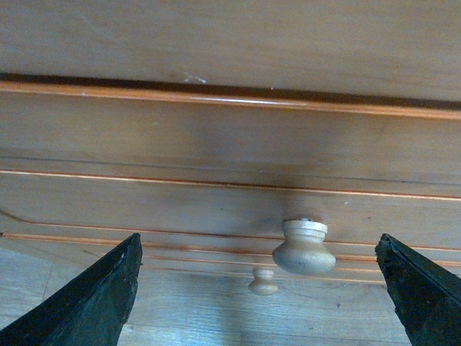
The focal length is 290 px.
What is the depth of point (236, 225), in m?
0.12
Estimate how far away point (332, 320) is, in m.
0.39
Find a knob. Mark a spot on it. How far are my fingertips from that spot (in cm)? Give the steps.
Where the fingertips would meet: at (253, 241), depth ~ 10.0 cm
Knob: at (303, 255), depth ~ 10.2 cm
Forward = object depth - fingertip depth = 10.2 - 10.0 = 0.2 cm
Right of the fingertips ~ 1.8 cm
Down from the fingertips ~ 0.6 cm
Straight-line distance = sqrt(forward**2 + right**2 + down**2) = sqrt(0.2**2 + 1.8**2 + 0.6**2) = 1.9 cm
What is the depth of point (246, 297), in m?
0.40
